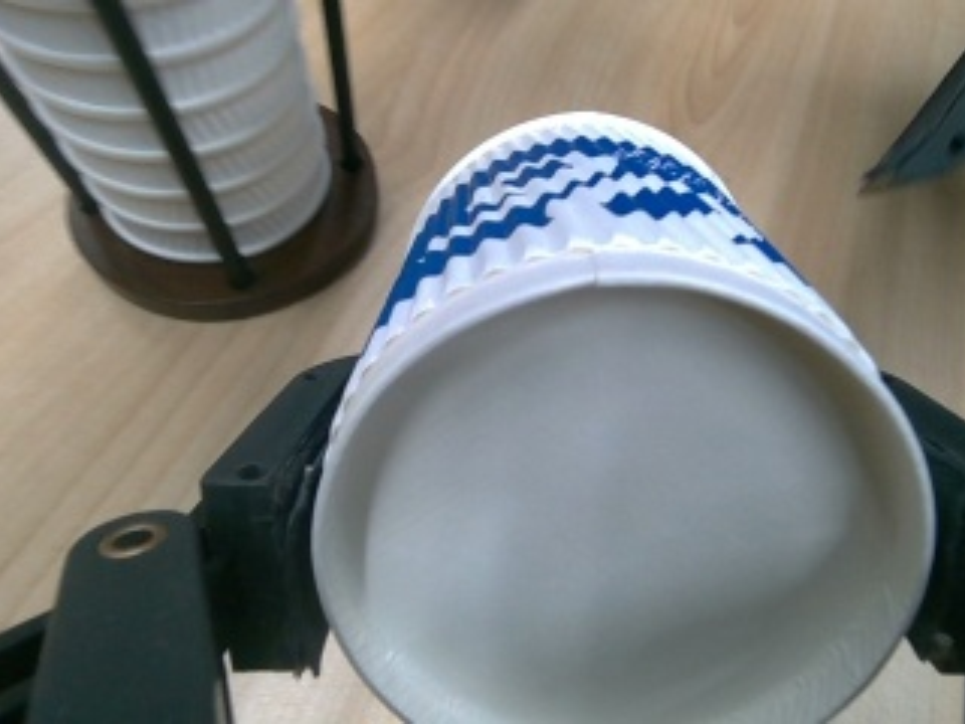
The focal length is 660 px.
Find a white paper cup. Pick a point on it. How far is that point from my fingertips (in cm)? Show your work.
Where the fingertips would meet: pixel (575, 405), depth ≈ 11.4 cm
White paper cup: pixel (622, 505), depth ≈ 7.1 cm
Ahead = object depth - fingertip depth = 7.1 - 11.4 = -4.3 cm
Right of the fingertips ≈ 0.1 cm
Down from the fingertips ≈ 0.8 cm
Straight-line distance = sqrt(ahead^2 + right^2 + down^2) = sqrt((-4.3)^2 + 0.1^2 + 0.8^2) = 4.4 cm
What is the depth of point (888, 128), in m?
0.31
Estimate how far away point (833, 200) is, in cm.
28.1
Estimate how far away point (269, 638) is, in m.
0.07
